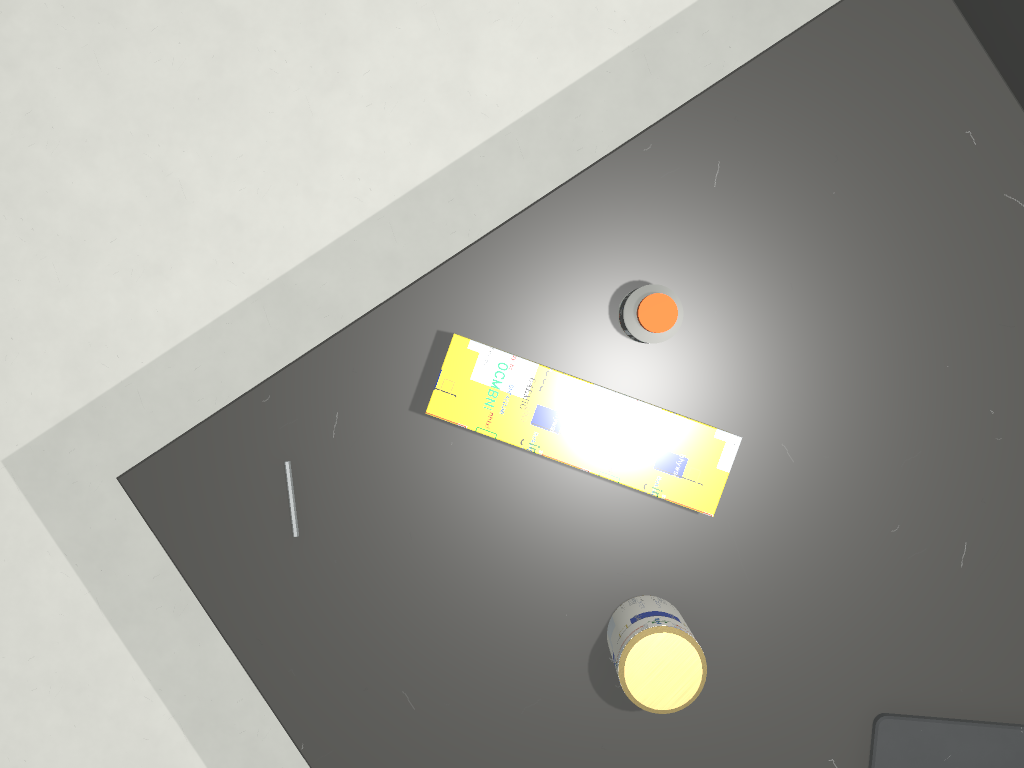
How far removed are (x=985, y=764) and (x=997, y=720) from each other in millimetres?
38

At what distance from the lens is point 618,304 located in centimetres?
106.2

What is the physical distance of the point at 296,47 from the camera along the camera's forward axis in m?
1.759

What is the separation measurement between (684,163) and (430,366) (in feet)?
0.881

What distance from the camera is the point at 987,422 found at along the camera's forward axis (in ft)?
3.497

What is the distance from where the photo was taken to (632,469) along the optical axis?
39.43 inches

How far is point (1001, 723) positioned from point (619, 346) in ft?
1.470

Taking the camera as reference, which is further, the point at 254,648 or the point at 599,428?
the point at 254,648

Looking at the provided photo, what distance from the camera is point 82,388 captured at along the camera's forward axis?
69.90 inches

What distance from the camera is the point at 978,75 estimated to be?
1056mm

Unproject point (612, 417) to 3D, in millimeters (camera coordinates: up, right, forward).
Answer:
(-26, 78, 1000)

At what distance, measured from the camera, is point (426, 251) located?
1769 mm

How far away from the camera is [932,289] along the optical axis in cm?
106.2

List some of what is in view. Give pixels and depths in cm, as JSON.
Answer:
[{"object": "can", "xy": [655, 655], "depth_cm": 95.0}, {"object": "bottle", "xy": [650, 314], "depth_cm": 96.8}]

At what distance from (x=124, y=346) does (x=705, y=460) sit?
1.039m

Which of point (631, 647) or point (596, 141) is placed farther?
point (596, 141)

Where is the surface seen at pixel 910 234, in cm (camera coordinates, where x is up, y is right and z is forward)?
(12.4, 32.9, 106.0)

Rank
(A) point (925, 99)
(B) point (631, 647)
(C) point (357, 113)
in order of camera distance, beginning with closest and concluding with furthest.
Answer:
(B) point (631, 647) < (A) point (925, 99) < (C) point (357, 113)
